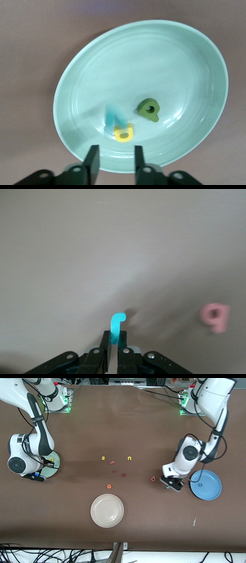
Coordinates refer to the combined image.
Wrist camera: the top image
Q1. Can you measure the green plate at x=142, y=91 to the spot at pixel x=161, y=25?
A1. 7.8 centimetres

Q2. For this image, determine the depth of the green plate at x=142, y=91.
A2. 21.2 centimetres

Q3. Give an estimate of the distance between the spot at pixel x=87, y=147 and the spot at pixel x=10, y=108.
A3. 9.7 centimetres

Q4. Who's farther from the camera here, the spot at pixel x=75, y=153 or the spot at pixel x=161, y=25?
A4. the spot at pixel x=75, y=153

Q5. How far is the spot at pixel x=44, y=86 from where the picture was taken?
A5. 19.3 centimetres

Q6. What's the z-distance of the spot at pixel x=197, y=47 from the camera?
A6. 18.7 centimetres

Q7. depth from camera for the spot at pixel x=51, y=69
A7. 18.5 centimetres

